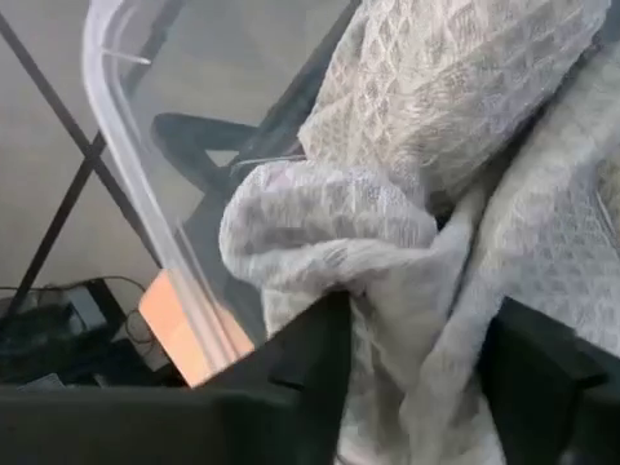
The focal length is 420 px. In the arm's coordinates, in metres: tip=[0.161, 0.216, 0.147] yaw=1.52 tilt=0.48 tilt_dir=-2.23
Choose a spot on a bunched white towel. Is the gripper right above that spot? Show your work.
Bunched white towel: pixel (472, 246)
Spot straight below the gripper: (410, 309)
Gap right in the picture ≈ 0.016 m
Gap up in the picture ≈ 0.018 m
Picture right, in the arm's axes = (cos(yaw), sin(yaw)) = (cos(1.52), sin(1.52)) = (0.051, 0.999)
Picture up, in the arm's axes = (-sin(yaw), cos(yaw)) = (-0.999, 0.051)
Move = gap right × picture right + gap up × picture up = 0.016 × (0.051, 0.999) + 0.018 × (-0.999, 0.051) = (-0.017, 0.017) m
Goal = tip + move = (0.161, 0.216) + (-0.017, 0.017) = (0.144, 0.233) m
Distance to move = √((-0.017)² + 0.017²) = 0.024 m
Lined up (within 0.02 m)? 0.024 ≥ 0.02, so no
